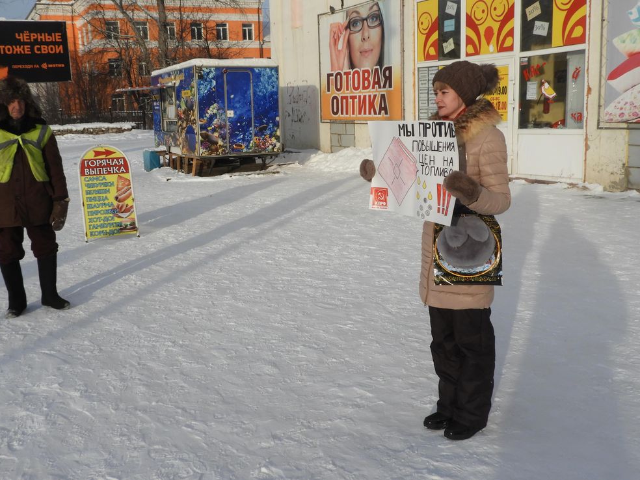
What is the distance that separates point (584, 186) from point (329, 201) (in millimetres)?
4009

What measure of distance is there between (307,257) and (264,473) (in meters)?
3.98

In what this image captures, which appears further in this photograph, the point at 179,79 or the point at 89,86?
the point at 89,86

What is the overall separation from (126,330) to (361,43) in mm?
12198

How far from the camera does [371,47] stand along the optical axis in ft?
49.4

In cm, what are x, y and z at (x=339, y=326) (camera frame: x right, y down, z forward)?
(14, 62, 462)

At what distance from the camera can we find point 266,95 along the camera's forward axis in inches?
574

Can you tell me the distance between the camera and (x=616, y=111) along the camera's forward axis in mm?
9795

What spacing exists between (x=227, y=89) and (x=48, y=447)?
38.9 feet

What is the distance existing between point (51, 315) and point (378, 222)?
460 centimetres

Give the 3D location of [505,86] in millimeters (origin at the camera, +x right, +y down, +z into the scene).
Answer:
(3287, -2739, 11766)

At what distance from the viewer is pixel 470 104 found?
9.46 feet

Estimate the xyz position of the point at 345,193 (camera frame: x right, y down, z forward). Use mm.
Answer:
(441, -805, 11288)

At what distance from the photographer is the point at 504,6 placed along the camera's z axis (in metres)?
11.5

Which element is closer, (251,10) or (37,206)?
(37,206)

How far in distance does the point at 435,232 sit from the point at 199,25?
4902cm

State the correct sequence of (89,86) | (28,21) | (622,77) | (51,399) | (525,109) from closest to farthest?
1. (51,399)
2. (622,77)
3. (525,109)
4. (28,21)
5. (89,86)

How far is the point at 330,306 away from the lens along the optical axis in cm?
507

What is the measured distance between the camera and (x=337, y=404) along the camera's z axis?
3.44m

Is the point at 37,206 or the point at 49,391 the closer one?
the point at 49,391

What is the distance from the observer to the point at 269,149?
48.9 ft

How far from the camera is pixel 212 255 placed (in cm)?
691

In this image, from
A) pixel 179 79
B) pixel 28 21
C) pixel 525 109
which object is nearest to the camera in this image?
pixel 525 109
